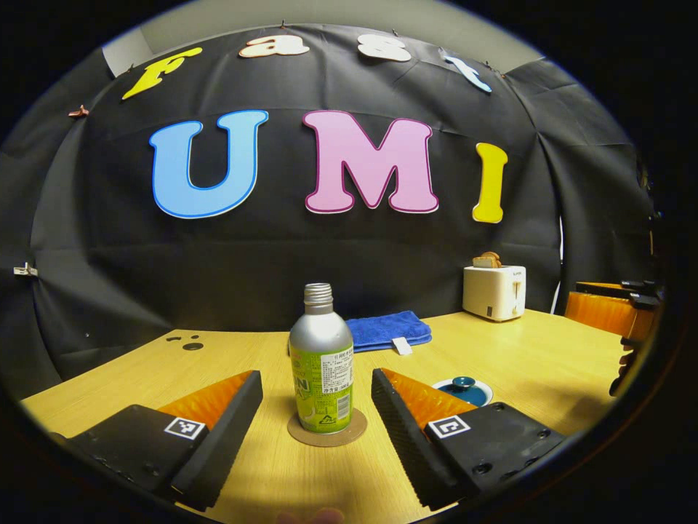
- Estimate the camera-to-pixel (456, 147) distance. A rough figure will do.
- I'd estimate 0.57 metres.
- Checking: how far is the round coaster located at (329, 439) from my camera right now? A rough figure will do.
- Estimated at 0.18 metres.
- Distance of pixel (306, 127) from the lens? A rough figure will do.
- 0.46 metres, roughly.
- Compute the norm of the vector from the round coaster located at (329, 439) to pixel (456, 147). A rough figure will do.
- That's roughly 0.79 metres.
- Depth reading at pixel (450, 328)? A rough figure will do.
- 0.54 metres.
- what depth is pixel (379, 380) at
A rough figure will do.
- Roughly 0.13 metres.
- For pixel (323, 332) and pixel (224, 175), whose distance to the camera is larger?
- I'd go with pixel (224, 175).
